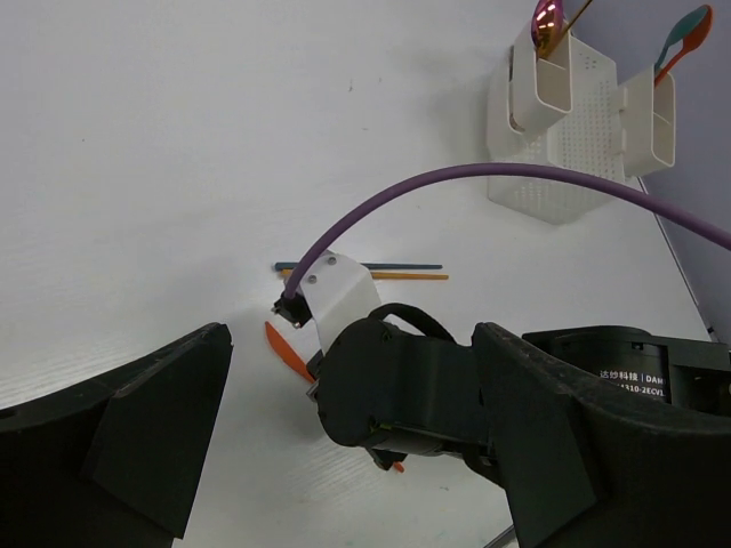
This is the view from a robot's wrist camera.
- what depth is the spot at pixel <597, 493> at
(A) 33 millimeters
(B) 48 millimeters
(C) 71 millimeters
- (C) 71 millimeters
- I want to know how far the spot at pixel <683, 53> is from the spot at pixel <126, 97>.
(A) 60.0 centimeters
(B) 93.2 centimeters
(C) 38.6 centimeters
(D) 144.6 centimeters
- (A) 60.0 centimeters
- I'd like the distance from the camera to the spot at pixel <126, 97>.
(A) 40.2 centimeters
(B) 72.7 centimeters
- (A) 40.2 centimeters
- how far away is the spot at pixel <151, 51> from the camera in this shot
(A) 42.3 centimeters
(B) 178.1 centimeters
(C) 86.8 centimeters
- (A) 42.3 centimeters
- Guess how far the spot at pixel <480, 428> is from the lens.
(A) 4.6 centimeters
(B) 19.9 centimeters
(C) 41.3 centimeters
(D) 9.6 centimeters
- (B) 19.9 centimeters
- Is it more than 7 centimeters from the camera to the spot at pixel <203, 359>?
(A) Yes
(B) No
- (A) Yes
